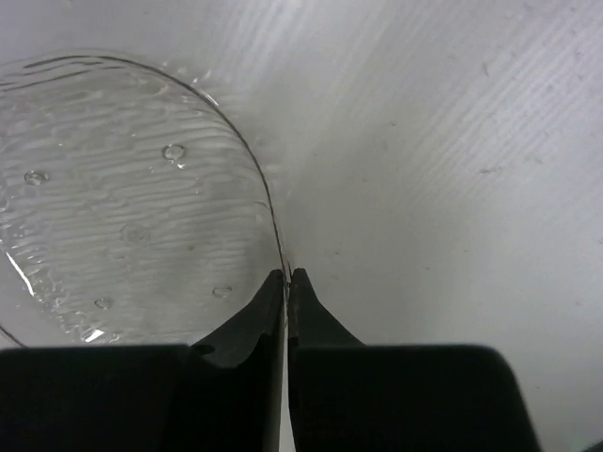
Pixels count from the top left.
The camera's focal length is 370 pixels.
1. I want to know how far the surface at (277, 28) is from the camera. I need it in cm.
About 11.8 centimetres.
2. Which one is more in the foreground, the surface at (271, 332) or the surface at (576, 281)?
The surface at (271, 332).
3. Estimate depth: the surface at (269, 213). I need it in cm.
About 14.6 centimetres.
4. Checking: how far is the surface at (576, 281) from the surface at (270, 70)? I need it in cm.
About 14.8 centimetres.
